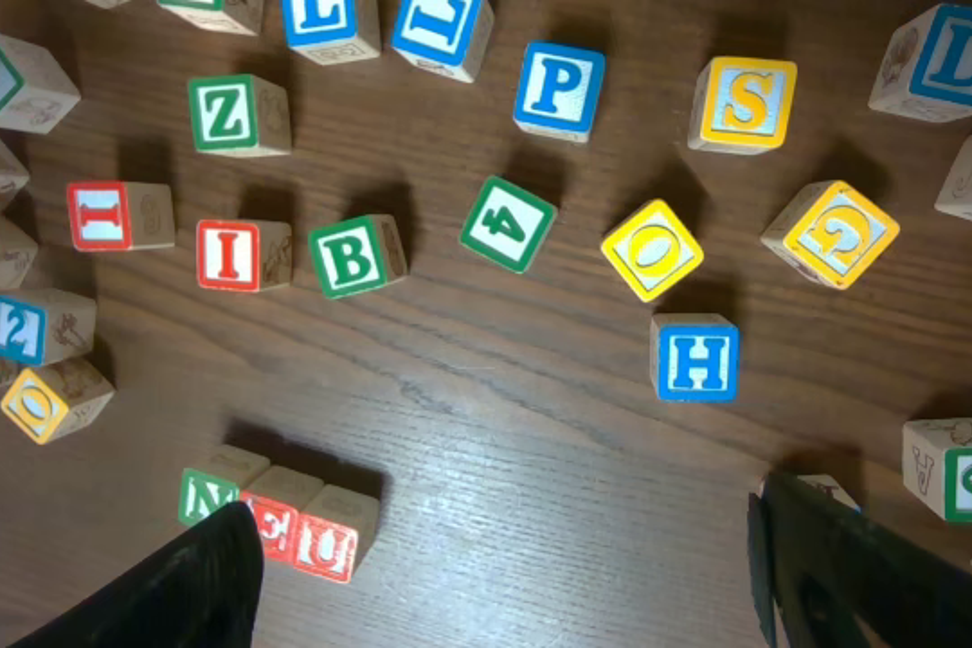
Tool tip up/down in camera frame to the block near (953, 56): up
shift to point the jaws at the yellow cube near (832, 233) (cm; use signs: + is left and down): (-13, -1)
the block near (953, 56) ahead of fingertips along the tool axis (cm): 15
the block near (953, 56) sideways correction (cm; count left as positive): -16
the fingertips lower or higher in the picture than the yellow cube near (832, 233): lower
